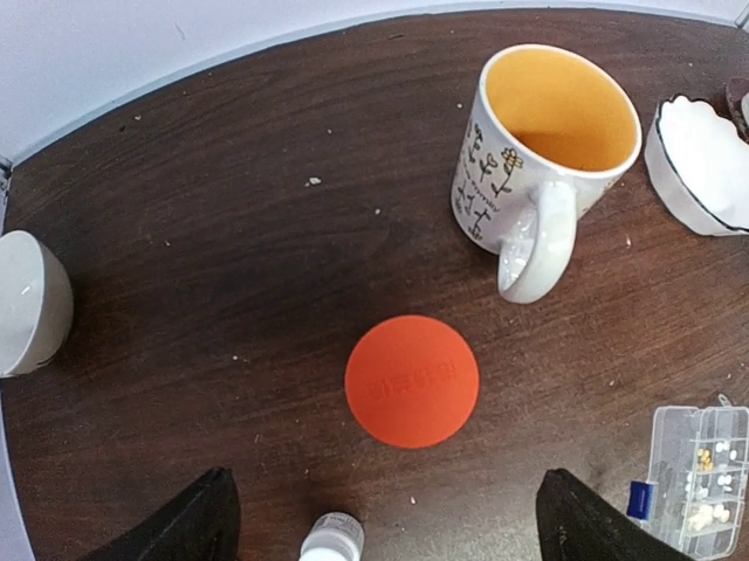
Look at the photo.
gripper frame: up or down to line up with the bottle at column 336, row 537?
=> down
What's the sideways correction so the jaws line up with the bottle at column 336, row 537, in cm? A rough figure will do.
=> 3 centimetres left
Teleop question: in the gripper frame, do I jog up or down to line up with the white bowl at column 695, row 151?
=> up
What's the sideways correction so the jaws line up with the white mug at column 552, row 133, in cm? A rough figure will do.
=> 11 centimetres right
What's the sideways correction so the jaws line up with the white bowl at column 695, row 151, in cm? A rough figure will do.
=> 30 centimetres right
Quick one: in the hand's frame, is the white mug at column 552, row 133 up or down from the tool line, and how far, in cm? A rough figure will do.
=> 9 centimetres up
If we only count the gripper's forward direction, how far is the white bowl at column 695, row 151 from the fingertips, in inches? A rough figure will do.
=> 10 inches
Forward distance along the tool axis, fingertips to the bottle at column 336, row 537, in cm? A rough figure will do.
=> 5 centimetres
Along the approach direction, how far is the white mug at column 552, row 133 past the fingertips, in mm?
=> 191 millimetres
